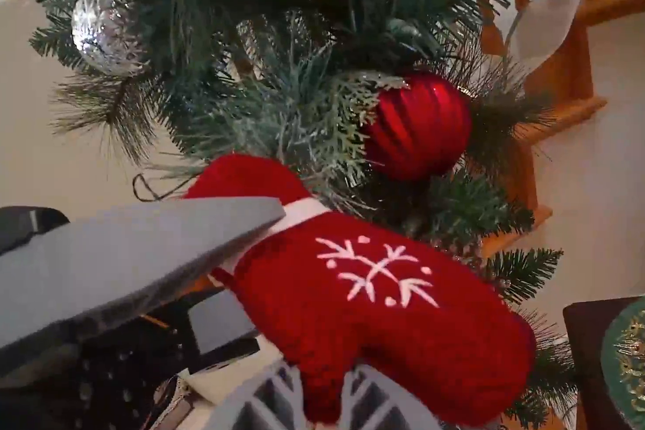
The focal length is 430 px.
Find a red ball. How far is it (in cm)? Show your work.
Location: (420, 126)
Edge pixels: (399, 180), (440, 76)
Size in pixels = sqrt((440 - 399)^2 + (180 - 76)^2) = 112 px
True size ≈ 7.2 cm
Depth = focal length * true size / size in pixels = 430 * 7.2 / 112 = 27.6 cm
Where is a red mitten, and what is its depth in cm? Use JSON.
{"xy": [338, 289], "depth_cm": 10.5}
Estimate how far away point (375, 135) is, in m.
0.275
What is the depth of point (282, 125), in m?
0.232
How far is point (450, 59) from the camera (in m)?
0.283
